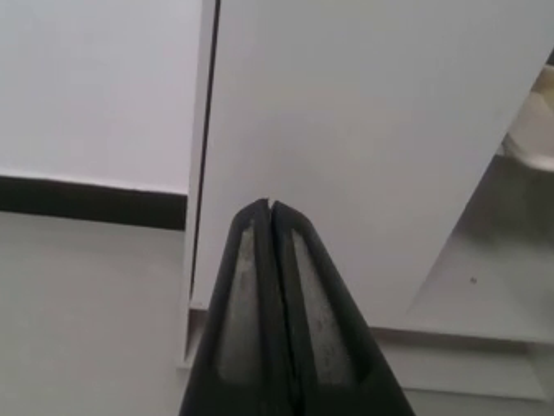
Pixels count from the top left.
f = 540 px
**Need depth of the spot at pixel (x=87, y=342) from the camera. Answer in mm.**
Around 577 millimetres.

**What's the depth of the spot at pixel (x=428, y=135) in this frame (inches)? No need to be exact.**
16 inches from the camera.

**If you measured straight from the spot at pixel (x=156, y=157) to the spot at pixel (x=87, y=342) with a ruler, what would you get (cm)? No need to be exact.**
Just about 24 centimetres.

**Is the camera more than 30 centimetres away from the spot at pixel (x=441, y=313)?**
yes

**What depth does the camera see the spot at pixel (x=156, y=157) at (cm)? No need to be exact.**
About 66 centimetres from the camera.

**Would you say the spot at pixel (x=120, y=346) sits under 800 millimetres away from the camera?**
yes

